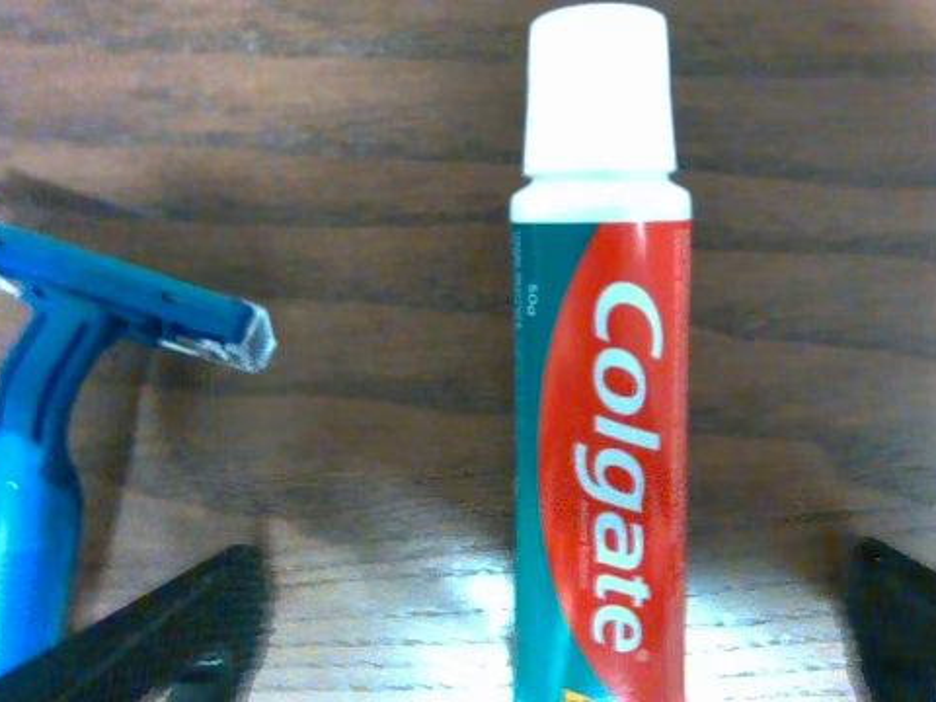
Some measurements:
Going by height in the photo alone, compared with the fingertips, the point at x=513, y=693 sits lower.
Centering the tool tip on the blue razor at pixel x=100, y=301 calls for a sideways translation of 5 centimetres to the left.
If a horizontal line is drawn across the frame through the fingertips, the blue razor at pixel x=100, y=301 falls above it.
